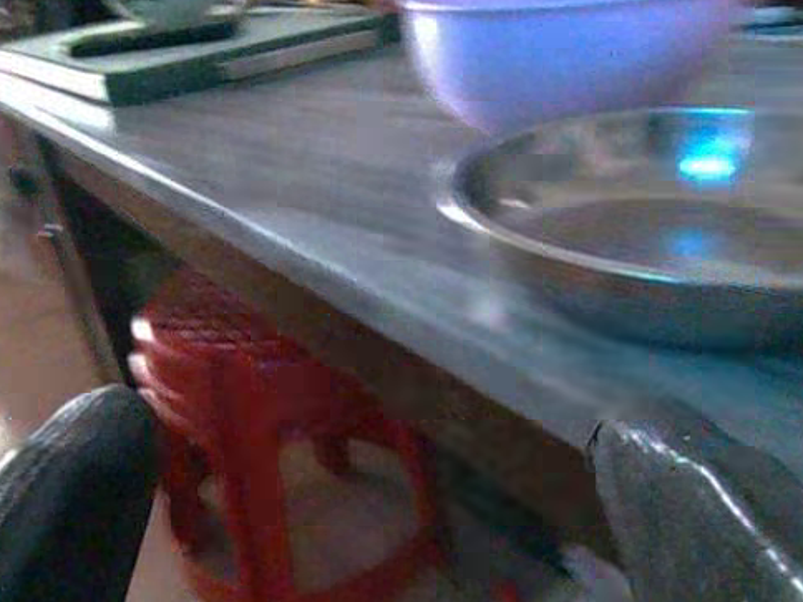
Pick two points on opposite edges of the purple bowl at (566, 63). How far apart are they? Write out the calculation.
True size ~ 11.5 cm
Opposite edges: (413, 63), (700, 63)
Size in pixels = 700 - 413 = 287 px
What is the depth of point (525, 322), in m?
0.18
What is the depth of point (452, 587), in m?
0.93
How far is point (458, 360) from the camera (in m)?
0.19
